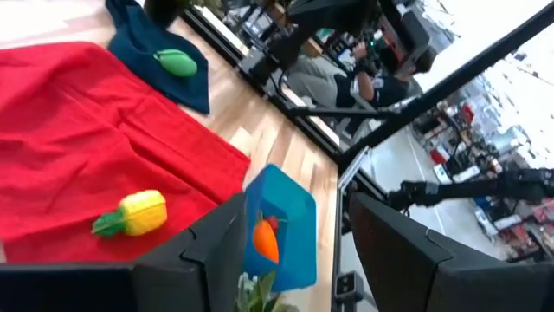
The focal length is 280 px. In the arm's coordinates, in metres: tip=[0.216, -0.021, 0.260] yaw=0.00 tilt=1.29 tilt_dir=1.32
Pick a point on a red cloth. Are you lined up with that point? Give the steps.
Red cloth: at (100, 141)
Going straight down, the gripper lands: below the picture
Error right in the picture ~ -0.096 m
Error up in the picture ~ 0.221 m
Picture right, in the arm's axes = (cos(yaw), sin(yaw)) = (cos(0.00), sin(0.00)) = (1.000, 0.000)
Picture up, in the arm's axes = (-sin(yaw), cos(yaw)) = (0.000, 1.000)
Move = error right * picture right + error up * picture up = -0.096 * (1.000, 0.000) + 0.221 * (0.000, 1.000) = (-0.096, 0.221) m
Goal = tip + move = (0.216, -0.021) + (-0.096, 0.221) = (0.120, 0.200) m
Length of the move = sqrt((-0.096)**2 + 0.221**2) = 0.241 m
Lined up (within 0.02 m)? 0.241 >= 0.02, so no
